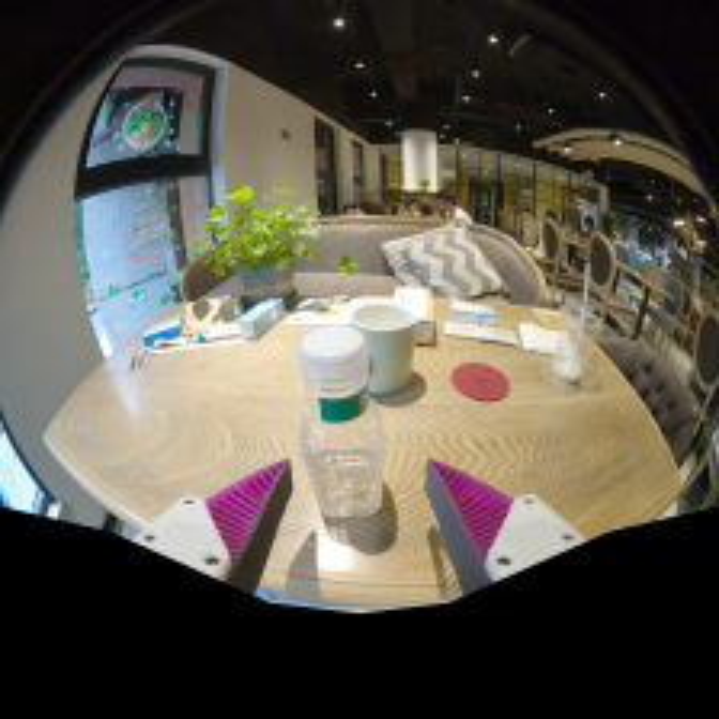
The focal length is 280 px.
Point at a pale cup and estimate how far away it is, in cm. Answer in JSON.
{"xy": [386, 345], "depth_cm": 32.0}
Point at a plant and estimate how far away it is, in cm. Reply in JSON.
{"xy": [255, 235], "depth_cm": 50.8}
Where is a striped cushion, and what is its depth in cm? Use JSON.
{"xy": [444, 264], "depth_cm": 119.5}
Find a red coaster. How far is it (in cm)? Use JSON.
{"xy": [483, 380], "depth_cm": 38.1}
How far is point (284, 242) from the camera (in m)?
0.54
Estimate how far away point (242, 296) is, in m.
0.61
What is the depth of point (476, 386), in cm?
36.9
